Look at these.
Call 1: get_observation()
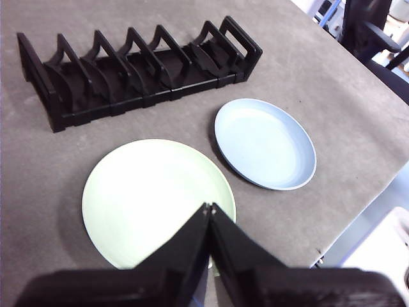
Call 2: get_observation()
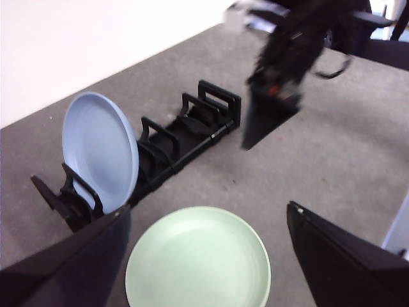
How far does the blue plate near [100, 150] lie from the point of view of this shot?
49.7cm
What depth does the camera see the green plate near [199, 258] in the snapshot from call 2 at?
43.6cm
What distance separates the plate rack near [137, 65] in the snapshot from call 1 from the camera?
52.4cm
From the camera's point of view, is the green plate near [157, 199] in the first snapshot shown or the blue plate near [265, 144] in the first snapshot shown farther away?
the blue plate
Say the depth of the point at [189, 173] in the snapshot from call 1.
43.7cm
